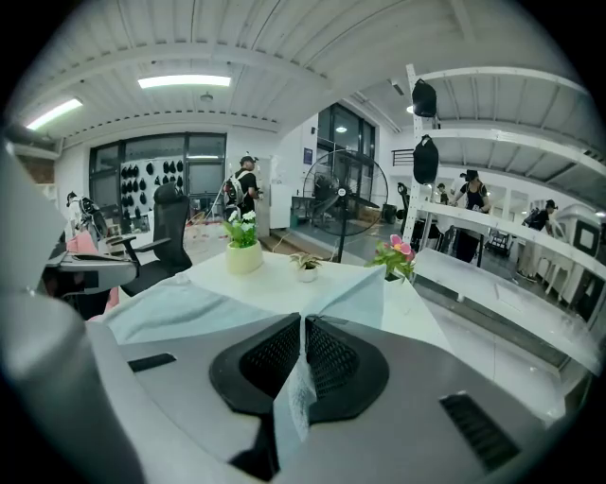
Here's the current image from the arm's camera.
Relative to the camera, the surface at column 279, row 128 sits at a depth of 2.9 m.
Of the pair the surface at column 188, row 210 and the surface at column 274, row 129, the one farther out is the surface at column 274, row 129.
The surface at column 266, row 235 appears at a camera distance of 3.2 m.
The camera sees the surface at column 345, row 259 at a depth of 1.8 m.
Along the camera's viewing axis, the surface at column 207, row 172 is 2.7 m out.
